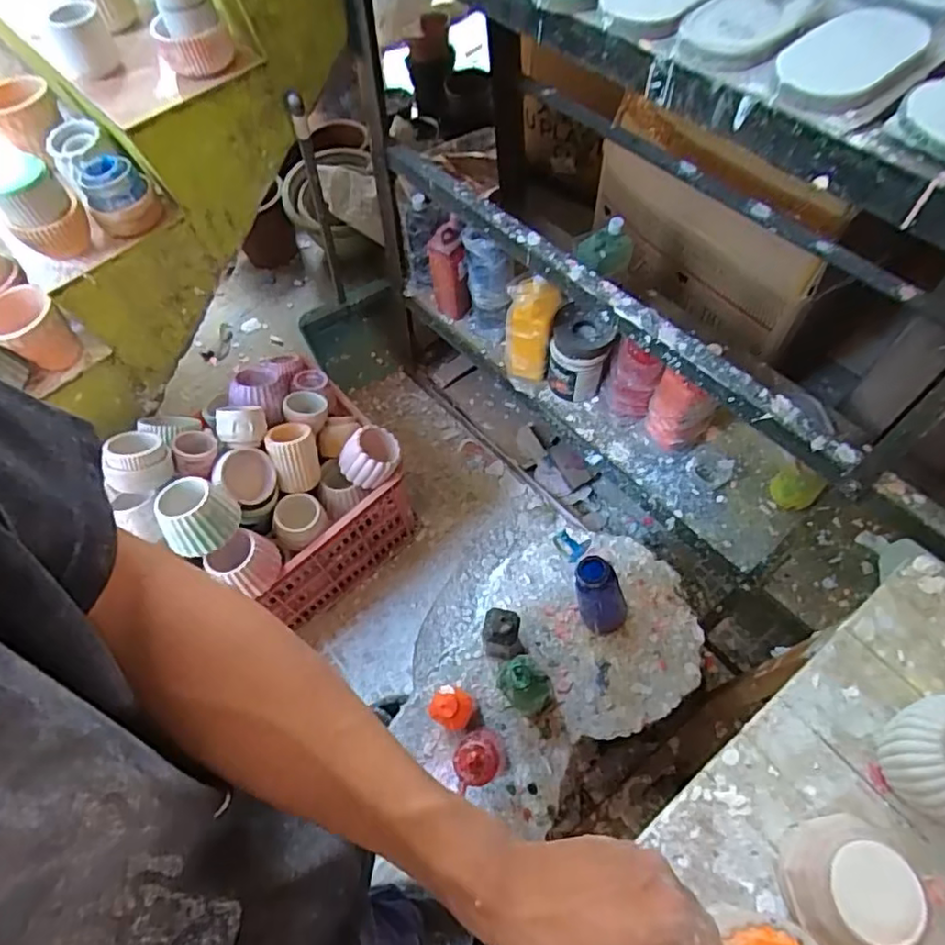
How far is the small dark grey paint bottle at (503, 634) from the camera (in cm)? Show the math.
Opposite edges: (503, 609), (503, 660)
Physical span ≈ 7.7 cm
Apparent span = 660 - 609 = 51 px
Focal length ≈ 600 px
Distance = focal length · physical span / apparent span = 600 · 7.7 / 51 = 90.6 cm
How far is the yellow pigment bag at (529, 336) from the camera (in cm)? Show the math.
Opposite edges: (541, 277), (517, 380)
Physical span ≈ 20.4 cm
Apparent span = √((541 - 517)² + (380 - 277)²) = 106 px
Distance = focal length · physical span / apparent span = 600 · 20.4 / 106 = 115.5 cm
